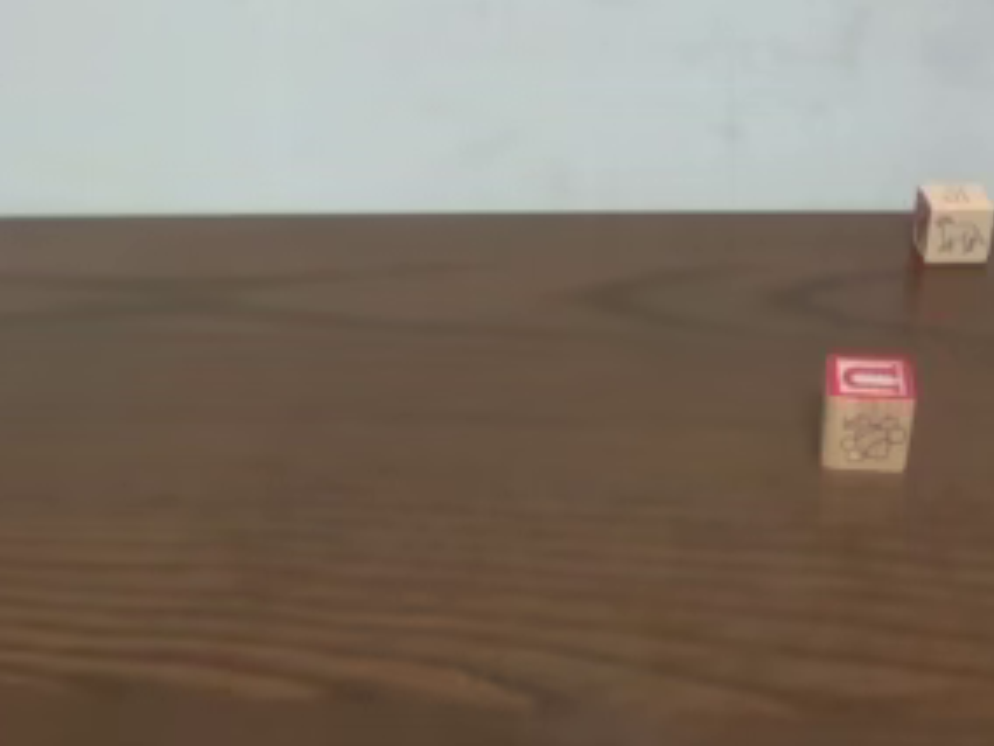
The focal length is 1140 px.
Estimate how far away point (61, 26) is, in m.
0.57
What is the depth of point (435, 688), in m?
0.33
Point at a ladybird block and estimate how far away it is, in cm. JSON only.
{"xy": [866, 380], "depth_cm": 39.7}
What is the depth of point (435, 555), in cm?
37.6
